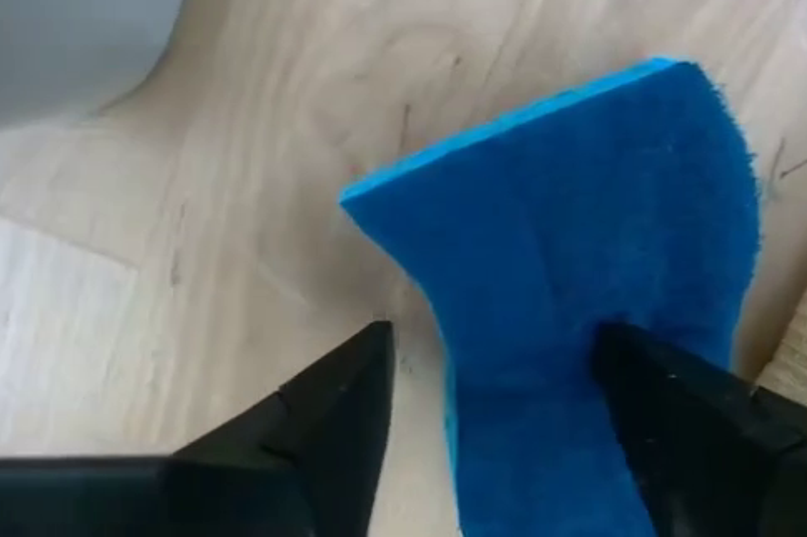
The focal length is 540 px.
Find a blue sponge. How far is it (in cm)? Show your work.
Position in the image: (583, 271)
Endpoints: (446, 374), (756, 258)
Size in pixels = √((756 − 446)² + (374 − 258)²) = 331 px
Real size ≈ 6.6 cm
Depth = focal length × real size ÷ size in pixels = 540 × 6.6 ÷ 331 = 10.8 cm
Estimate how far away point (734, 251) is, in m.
0.104
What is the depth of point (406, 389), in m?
0.121
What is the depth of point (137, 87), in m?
0.100
